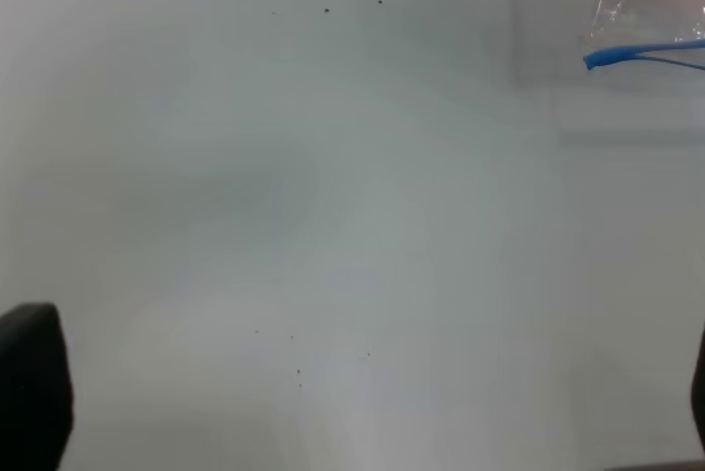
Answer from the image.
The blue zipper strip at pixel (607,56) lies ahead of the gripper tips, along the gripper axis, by 0.362 m.
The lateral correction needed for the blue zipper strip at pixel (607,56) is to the right.
